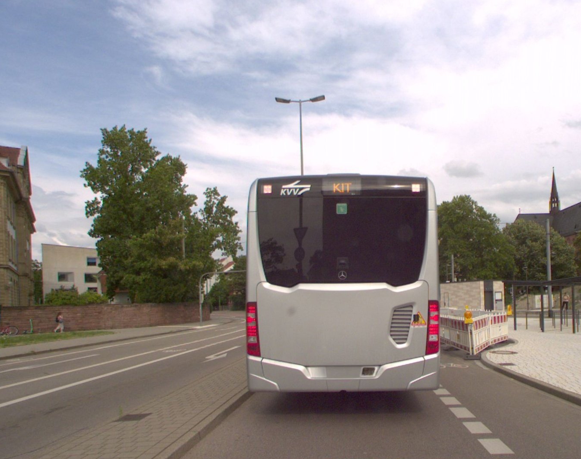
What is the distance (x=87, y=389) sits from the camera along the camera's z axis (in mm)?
8918

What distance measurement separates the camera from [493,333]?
40.6 feet

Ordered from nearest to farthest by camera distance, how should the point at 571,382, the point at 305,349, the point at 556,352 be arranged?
the point at 305,349 → the point at 571,382 → the point at 556,352

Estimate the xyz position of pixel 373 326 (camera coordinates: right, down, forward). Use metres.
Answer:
(1.05, 1.18, 5.05)

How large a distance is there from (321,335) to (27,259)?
232 ft

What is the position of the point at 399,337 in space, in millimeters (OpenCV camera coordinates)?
(1377, 1327, 5022)

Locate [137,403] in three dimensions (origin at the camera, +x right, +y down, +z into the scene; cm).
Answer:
(-244, 280, 694)

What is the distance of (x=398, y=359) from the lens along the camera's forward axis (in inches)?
195

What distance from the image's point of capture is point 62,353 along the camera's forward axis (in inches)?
796

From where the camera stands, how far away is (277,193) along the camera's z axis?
554 cm

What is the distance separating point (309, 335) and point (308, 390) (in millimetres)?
674

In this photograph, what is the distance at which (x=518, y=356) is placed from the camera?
959 centimetres

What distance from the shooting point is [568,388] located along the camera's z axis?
580 cm

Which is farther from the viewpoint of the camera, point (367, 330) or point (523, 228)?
point (523, 228)

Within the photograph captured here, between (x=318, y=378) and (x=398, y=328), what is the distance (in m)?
1.19

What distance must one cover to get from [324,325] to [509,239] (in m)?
78.4

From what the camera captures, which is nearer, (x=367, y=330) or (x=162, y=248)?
(x=367, y=330)

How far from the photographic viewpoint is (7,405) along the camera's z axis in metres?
7.95

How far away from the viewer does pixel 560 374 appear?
7007mm

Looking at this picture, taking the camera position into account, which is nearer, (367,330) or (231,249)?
(367,330)

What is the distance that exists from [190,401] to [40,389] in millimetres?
5322

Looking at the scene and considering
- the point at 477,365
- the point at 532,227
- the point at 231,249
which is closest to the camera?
the point at 477,365

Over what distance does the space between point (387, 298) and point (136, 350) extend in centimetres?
1580
